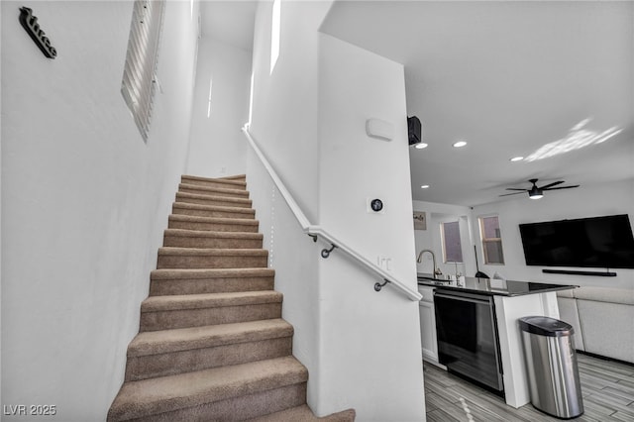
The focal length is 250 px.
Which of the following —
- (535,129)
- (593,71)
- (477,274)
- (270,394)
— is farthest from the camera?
(477,274)

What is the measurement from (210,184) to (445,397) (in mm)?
3787

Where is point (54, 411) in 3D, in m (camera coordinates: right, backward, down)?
(-0.79, -0.75, 0.61)

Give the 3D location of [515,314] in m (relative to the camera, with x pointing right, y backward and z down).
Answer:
(1.96, -2.44, 1.02)

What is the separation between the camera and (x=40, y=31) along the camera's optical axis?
0.60 metres

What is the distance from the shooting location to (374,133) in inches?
66.6

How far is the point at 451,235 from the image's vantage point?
304 inches

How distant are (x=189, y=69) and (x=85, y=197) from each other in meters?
3.49

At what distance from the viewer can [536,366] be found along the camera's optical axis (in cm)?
226

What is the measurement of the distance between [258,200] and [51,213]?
2378 millimetres

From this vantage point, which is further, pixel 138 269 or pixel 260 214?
pixel 260 214

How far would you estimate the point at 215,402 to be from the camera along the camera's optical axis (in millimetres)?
1339

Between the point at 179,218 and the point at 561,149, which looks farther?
the point at 561,149

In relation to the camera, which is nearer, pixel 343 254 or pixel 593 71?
pixel 343 254

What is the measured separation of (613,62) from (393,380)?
2.72 meters

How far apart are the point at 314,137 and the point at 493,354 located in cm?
270

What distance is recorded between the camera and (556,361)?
7.07ft

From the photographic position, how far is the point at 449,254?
7457 mm

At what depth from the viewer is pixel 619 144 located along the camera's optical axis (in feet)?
10.2

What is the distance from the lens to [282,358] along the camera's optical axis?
1.71 meters

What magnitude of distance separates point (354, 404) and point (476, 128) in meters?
2.97

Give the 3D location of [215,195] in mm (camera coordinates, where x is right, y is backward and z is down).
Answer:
(-1398, -3414, -211)

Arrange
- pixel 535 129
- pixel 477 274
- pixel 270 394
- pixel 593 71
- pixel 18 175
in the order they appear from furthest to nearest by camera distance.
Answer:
pixel 477 274, pixel 535 129, pixel 593 71, pixel 270 394, pixel 18 175
